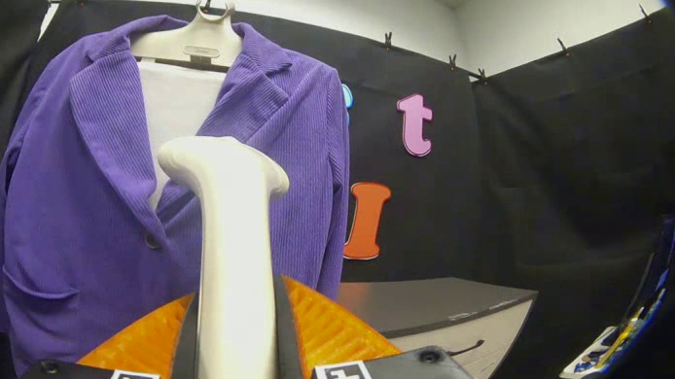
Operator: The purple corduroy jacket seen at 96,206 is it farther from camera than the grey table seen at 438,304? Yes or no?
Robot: no
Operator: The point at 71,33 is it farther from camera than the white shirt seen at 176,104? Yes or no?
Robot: yes
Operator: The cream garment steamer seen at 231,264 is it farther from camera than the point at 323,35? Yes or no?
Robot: no
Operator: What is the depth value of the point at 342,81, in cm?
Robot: around 119.1 cm
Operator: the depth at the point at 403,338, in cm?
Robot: around 46.8 cm
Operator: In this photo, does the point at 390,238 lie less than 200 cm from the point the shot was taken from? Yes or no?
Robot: yes
